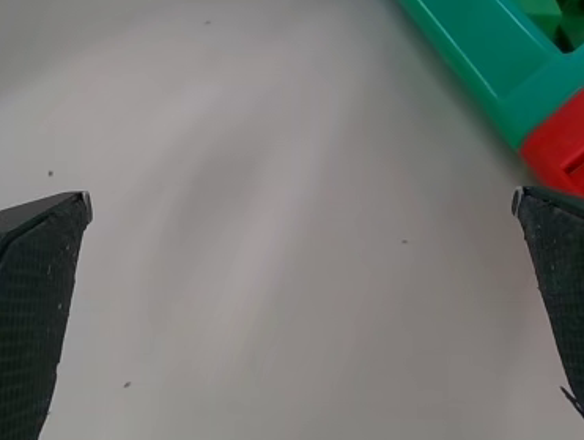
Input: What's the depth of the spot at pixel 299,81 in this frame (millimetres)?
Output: 240 millimetres
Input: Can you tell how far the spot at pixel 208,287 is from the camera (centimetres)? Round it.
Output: 18 centimetres
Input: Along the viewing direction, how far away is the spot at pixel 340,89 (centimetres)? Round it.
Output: 24 centimetres
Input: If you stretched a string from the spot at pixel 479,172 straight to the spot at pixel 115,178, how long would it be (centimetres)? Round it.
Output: 12 centimetres
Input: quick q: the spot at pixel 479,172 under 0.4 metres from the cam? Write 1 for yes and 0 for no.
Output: 1
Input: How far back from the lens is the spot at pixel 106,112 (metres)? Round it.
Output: 0.23 metres
